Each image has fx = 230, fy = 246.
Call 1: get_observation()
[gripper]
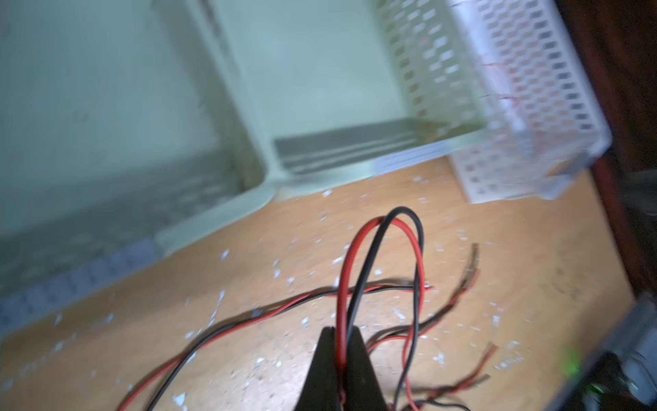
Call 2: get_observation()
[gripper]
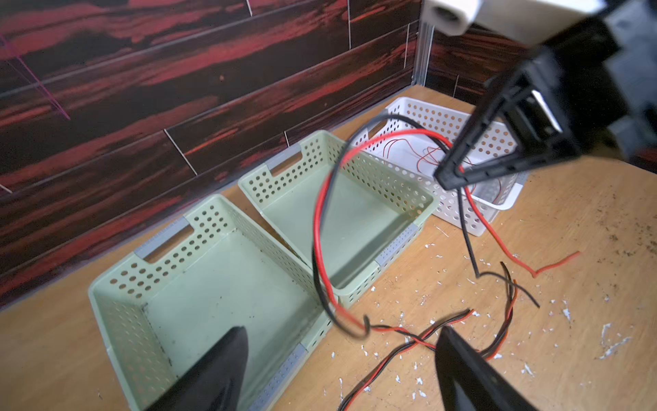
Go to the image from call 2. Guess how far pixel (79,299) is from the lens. 404 mm
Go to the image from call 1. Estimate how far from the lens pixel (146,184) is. 171 mm
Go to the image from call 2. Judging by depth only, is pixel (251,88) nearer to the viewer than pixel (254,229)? no
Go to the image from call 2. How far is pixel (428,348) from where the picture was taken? 304 mm
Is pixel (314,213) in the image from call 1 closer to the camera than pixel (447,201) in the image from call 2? yes
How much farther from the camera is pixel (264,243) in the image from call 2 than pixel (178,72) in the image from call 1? 182 mm
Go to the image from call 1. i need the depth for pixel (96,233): 156 mm
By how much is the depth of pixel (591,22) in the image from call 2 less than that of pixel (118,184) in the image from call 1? 49 mm
